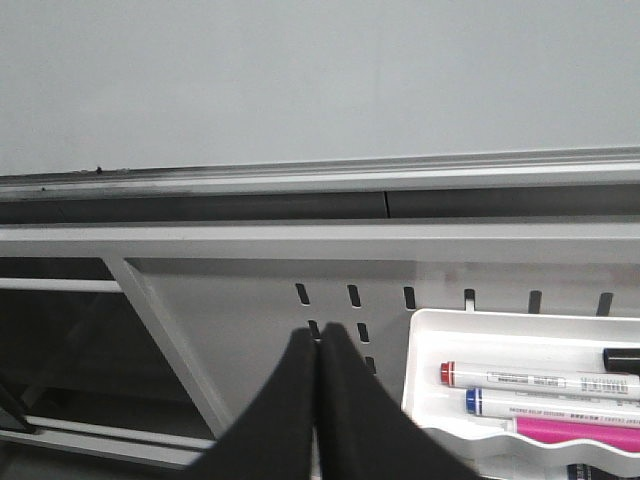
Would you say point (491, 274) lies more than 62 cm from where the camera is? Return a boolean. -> False
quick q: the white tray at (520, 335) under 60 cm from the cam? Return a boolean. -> True
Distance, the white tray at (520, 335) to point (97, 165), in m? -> 0.301 m
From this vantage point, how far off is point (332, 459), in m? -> 0.074 m
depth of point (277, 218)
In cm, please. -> 31.9 cm
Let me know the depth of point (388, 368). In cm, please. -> 40.6 cm
